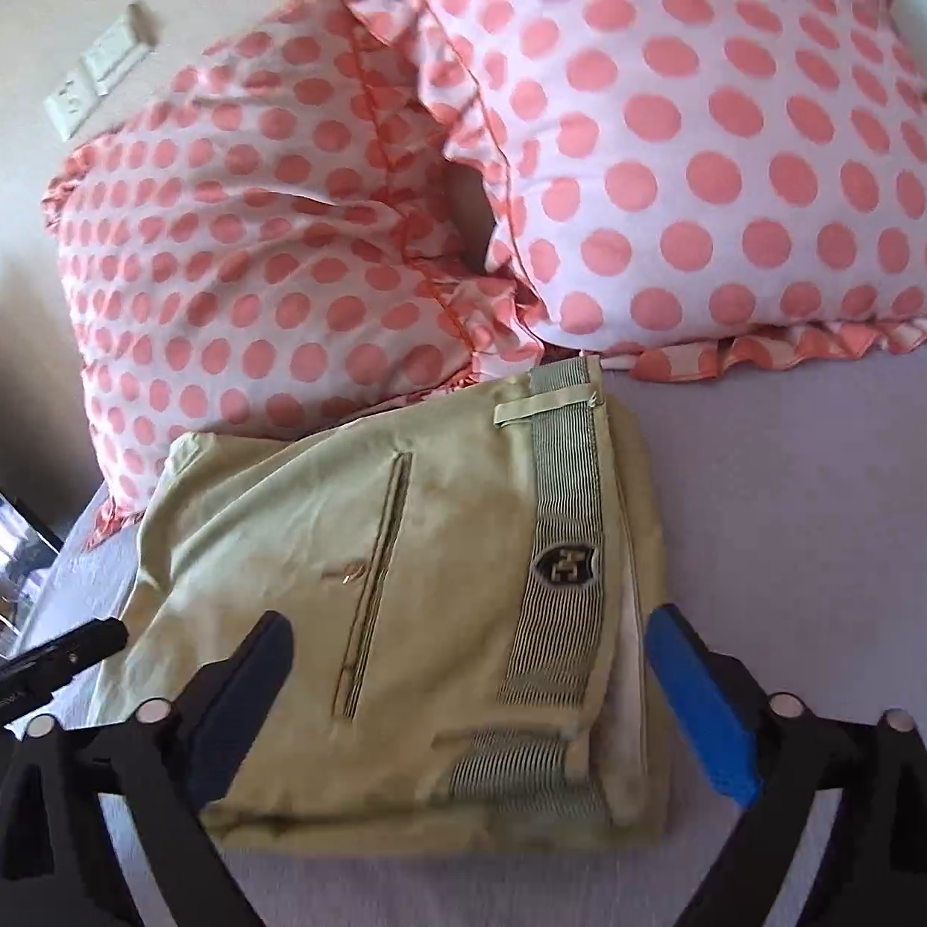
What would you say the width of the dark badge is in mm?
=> Approximately 21 mm
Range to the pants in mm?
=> Approximately 170 mm
